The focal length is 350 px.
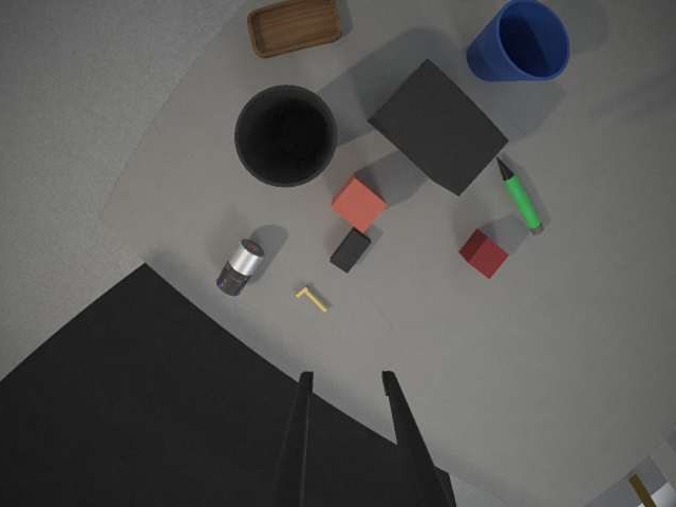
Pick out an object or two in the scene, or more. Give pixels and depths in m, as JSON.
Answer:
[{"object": "box", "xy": [438, 128], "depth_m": 0.267}, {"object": "block", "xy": [350, 250], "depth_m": 0.391}, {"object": "cup", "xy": [285, 135], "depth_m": 0.360}, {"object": "battery", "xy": [240, 267], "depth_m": 0.380}, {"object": "marker", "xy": [521, 199], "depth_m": 0.363}, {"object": "hex key", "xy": [312, 297], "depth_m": 0.419}]

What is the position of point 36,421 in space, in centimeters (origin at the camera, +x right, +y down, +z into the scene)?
(-47.7, 26.8, 37.0)

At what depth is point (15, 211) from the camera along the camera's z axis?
3.902ft

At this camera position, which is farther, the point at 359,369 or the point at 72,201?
the point at 72,201

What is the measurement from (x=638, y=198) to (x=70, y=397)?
95.2cm

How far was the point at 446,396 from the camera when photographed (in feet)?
1.568

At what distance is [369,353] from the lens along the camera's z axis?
45.2 cm

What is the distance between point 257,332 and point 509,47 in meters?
0.459

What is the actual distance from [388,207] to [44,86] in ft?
5.148

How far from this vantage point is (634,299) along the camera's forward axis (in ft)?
1.386

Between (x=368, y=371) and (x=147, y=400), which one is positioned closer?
(x=368, y=371)

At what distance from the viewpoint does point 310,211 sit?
0.392 m

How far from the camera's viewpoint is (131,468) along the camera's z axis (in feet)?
1.470

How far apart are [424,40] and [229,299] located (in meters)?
0.382

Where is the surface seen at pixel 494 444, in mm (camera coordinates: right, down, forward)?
(278, 335, 519)

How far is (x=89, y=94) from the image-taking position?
103.1cm

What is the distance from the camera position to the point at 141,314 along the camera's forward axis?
0.737m

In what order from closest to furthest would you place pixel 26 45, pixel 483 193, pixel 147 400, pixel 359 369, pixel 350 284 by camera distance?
pixel 483 193 → pixel 350 284 → pixel 359 369 → pixel 147 400 → pixel 26 45
